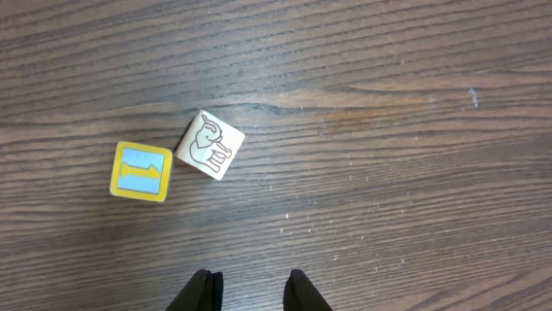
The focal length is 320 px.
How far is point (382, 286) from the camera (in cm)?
23.5
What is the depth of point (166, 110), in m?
0.201
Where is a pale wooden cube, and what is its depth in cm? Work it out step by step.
Pixel: (212, 140)
Opposite edges: (197, 168), (223, 122)
Size in pixels = sqrt((223 - 197)^2 + (168 - 122)^2) = 53 px
Real size: about 3.0 cm
Depth = focal length * real size / size in pixels = 320 * 3.0 / 53 = 18.1 cm
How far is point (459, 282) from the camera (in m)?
0.246
